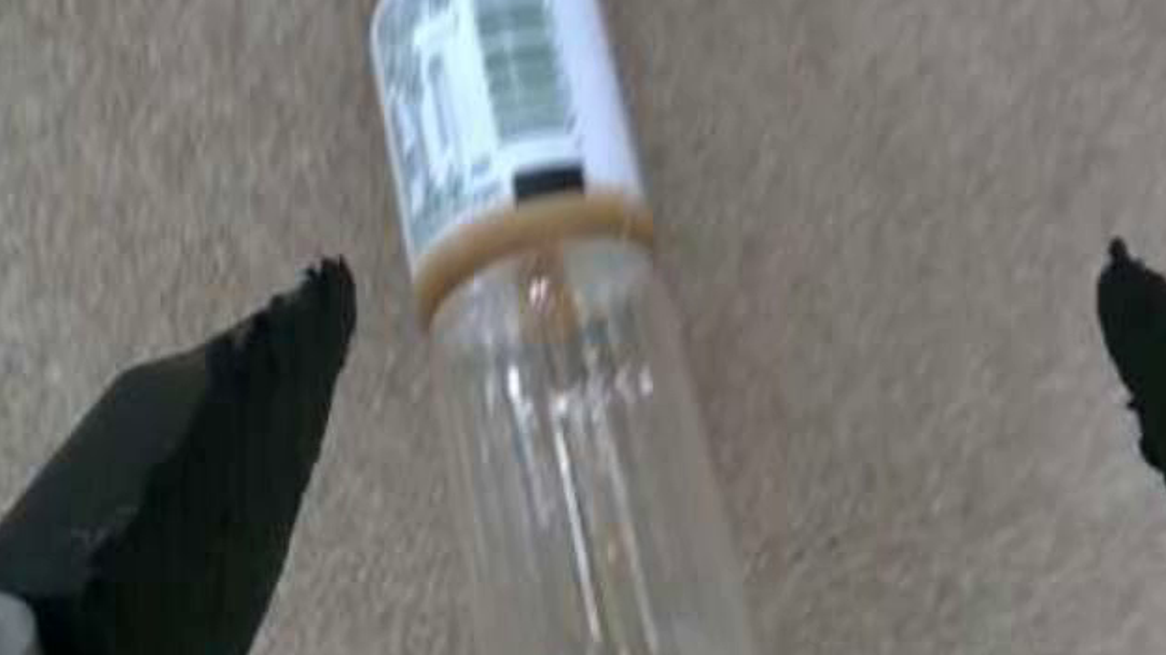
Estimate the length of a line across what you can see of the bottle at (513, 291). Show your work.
Actual size ≈ 4.6 cm
Edge pixels: (419, 309), (658, 266)
Size in pixels = √((658 - 419)² + (309 - 266)²) = 243 px
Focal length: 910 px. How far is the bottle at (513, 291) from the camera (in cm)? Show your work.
Distance from the camera = focal length × actual size / size in pixels = 910 × 4.6 / 243 = 17.2 cm
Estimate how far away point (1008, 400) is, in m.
0.21
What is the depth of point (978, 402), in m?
0.21
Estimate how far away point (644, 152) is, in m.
0.23
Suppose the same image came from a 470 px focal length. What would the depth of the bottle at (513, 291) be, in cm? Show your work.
Distance from the camera = focal length × actual size / size in pixels = 470 × 4.6 / 243 = 8.9 cm
